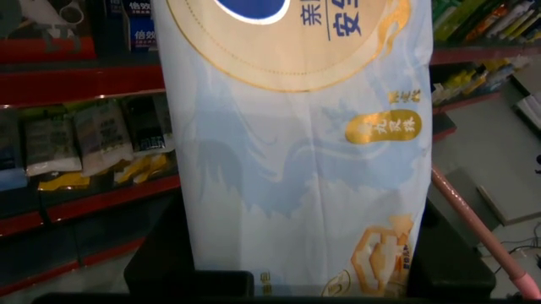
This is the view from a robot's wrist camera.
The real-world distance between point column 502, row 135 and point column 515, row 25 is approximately 159.8 centimetres.
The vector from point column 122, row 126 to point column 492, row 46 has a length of 120.0 centimetres.
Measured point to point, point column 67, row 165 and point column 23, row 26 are 42.3 centimetres apart.
